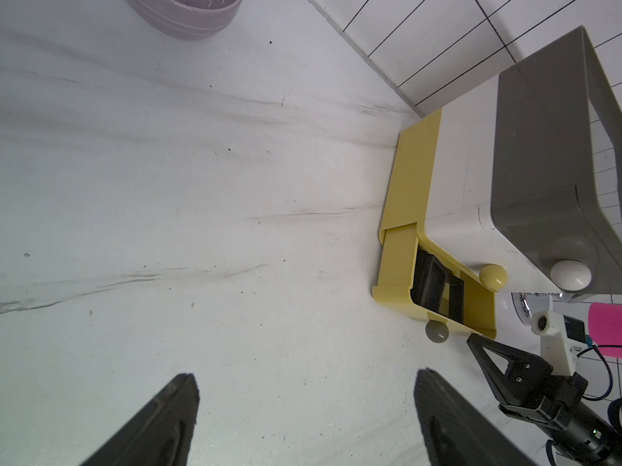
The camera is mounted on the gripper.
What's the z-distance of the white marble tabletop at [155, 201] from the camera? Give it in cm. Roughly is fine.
About 22 cm.
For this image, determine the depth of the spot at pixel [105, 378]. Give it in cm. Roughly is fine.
Close to 19 cm.
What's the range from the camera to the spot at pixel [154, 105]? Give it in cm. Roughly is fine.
23 cm or so.
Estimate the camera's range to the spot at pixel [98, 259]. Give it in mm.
Looks like 195 mm.
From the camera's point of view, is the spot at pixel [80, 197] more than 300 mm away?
no
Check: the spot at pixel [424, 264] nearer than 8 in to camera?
no
